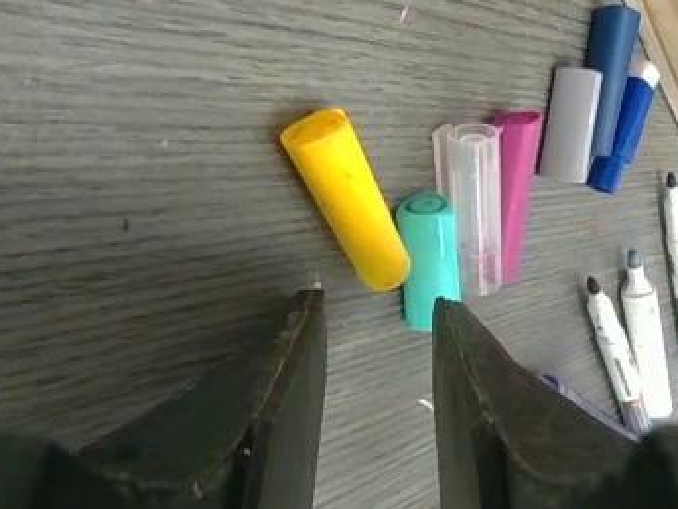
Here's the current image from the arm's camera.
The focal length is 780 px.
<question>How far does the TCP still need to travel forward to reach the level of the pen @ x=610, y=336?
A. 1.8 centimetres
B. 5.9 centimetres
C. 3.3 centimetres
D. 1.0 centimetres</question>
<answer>B</answer>
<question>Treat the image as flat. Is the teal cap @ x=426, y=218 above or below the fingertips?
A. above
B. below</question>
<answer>A</answer>
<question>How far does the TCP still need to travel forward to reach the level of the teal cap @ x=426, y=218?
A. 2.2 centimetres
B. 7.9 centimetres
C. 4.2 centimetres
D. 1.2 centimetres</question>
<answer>A</answer>
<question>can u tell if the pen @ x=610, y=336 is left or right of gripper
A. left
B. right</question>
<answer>B</answer>
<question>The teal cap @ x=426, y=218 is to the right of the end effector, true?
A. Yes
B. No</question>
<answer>A</answer>
